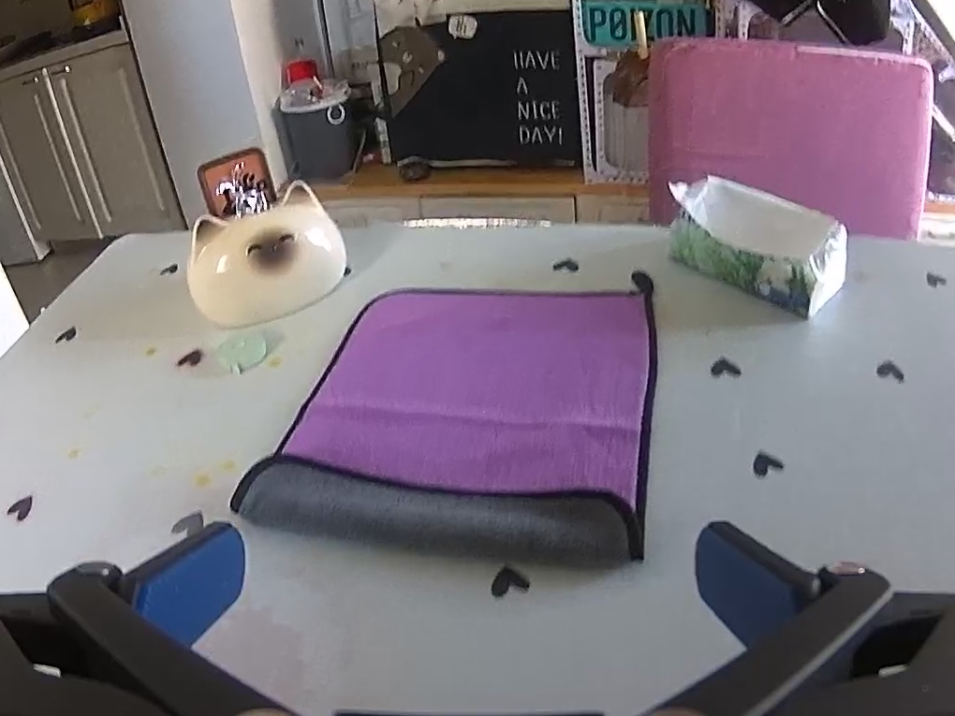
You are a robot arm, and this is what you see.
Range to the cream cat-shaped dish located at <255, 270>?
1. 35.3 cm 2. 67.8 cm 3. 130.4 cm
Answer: 2
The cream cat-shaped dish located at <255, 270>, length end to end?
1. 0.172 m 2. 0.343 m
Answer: 1
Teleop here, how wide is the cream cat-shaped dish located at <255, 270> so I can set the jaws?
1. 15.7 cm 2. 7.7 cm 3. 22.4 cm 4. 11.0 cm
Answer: 4
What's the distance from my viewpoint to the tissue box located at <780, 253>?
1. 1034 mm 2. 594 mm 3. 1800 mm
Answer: 2
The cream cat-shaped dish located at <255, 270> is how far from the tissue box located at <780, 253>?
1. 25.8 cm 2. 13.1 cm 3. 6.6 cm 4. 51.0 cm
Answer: 4
